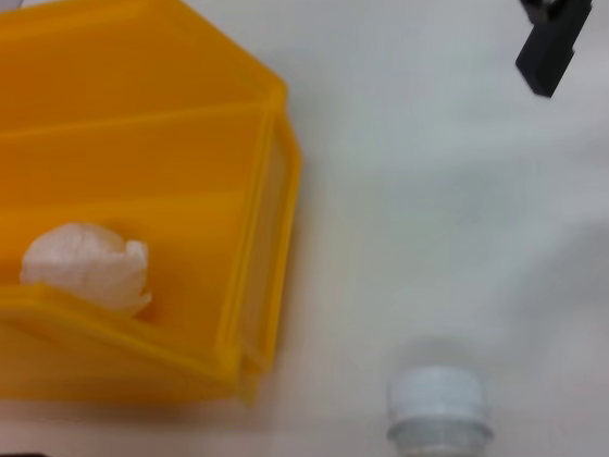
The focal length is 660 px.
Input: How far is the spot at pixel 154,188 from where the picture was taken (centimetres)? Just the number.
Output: 34.0
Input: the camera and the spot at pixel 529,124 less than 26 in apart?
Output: yep
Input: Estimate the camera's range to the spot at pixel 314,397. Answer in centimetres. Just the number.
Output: 26.7
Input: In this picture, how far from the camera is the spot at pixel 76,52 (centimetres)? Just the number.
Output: 27.2
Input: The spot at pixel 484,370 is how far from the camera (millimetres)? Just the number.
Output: 255
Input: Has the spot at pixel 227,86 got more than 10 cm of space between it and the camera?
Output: yep
